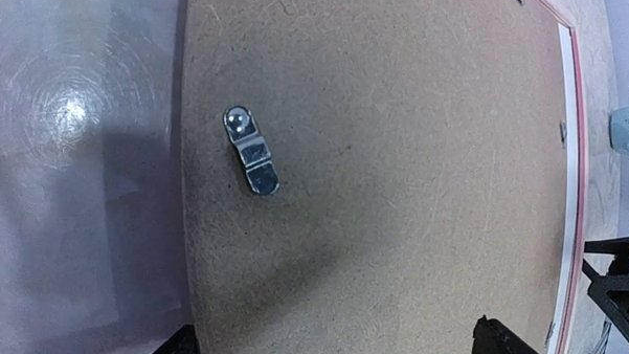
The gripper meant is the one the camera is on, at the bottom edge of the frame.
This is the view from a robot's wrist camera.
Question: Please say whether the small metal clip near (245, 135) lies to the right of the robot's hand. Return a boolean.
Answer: False

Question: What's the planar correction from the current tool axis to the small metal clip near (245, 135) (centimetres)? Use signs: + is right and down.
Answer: (-3, -4)

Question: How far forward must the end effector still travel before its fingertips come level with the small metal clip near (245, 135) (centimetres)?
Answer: 5

